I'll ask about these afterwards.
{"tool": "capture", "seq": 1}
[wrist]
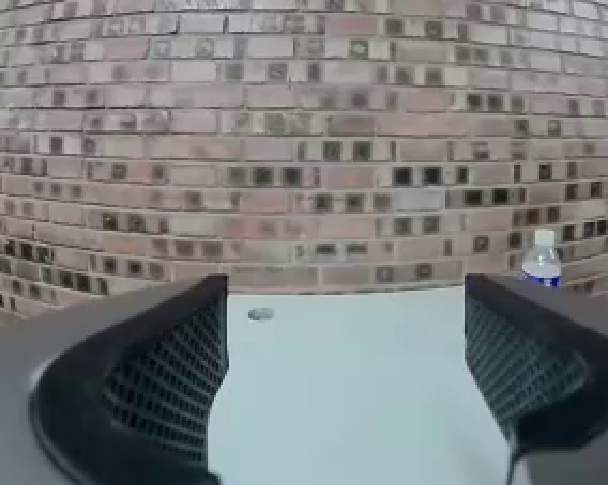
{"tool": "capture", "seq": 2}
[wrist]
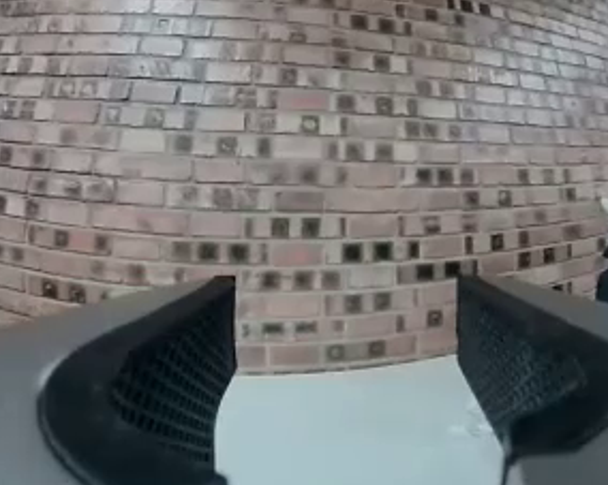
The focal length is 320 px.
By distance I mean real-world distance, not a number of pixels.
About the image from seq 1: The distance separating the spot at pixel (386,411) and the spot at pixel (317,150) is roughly 50.8 centimetres.
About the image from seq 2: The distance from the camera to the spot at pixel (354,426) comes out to 57.8 centimetres.
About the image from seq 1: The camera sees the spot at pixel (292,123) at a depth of 67.5 centimetres.
